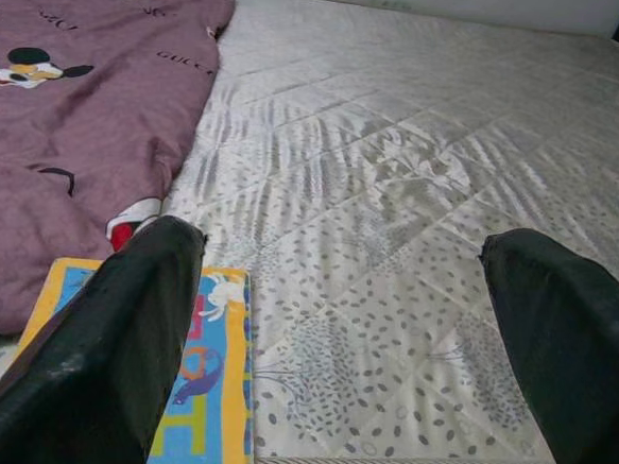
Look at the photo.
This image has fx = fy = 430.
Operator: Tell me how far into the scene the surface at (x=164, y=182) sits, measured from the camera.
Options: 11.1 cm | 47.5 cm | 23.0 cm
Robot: 47.5 cm
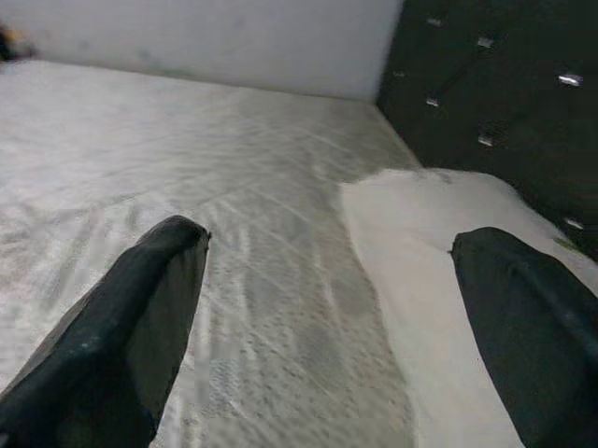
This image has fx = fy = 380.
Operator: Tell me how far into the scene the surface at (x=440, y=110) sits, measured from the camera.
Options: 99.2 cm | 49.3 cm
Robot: 99.2 cm
